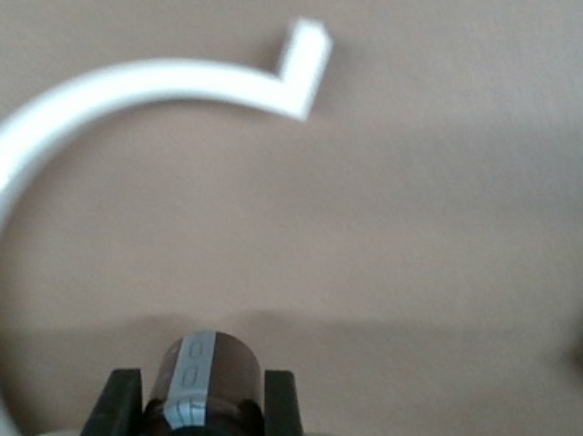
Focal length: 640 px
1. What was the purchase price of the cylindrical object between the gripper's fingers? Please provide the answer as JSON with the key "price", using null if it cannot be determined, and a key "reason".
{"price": null, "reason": "The price cannot be determined from the photo."}
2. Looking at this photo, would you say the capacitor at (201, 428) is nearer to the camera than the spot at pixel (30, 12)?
Yes.
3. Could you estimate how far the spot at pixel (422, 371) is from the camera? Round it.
22 cm.
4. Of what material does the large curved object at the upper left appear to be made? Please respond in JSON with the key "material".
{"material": "plastic"}
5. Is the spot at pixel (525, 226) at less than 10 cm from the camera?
No.
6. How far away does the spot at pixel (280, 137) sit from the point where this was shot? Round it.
20 cm.
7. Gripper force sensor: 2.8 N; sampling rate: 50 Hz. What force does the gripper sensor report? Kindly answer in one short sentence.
The gripper force sensor reports 2.8 N.
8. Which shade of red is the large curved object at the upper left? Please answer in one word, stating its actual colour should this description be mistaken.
White
